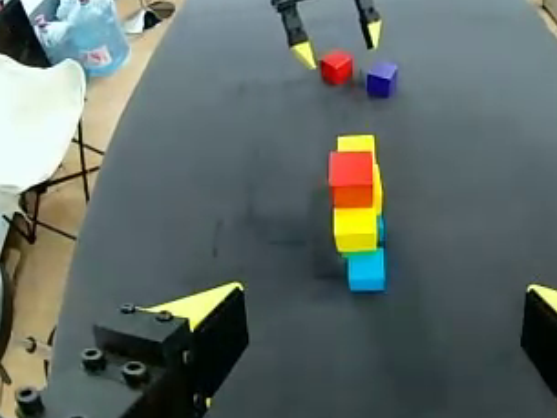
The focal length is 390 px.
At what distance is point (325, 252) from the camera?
1.193ft

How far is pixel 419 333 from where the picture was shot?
30.5 cm

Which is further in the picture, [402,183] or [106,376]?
[402,183]

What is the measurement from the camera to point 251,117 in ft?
1.566

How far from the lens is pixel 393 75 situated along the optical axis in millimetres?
435

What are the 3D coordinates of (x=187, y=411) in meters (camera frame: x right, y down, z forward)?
(-0.023, 0.046, 0.077)

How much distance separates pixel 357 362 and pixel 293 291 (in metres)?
0.087

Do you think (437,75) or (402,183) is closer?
(402,183)

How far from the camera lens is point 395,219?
0.366m

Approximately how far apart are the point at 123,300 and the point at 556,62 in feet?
2.161

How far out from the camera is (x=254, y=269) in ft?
1.212

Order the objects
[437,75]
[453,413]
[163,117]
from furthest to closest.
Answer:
[163,117] > [437,75] > [453,413]

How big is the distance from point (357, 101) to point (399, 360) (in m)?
0.312

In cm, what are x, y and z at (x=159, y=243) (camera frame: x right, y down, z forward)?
(-13.0, 4.0, 40.4)

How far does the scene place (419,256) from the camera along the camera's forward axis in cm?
34.1

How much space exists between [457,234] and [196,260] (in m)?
0.260

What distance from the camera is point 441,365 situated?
0.937 feet

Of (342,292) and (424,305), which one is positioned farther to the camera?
(342,292)

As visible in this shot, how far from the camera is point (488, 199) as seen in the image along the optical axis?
35.4cm

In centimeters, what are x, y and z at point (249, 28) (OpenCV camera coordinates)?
(-6.1, -29.6, 59.5)

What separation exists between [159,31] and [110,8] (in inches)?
16.50

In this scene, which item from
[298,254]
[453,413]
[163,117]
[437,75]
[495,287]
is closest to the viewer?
[453,413]

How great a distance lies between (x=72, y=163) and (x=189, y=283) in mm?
1570
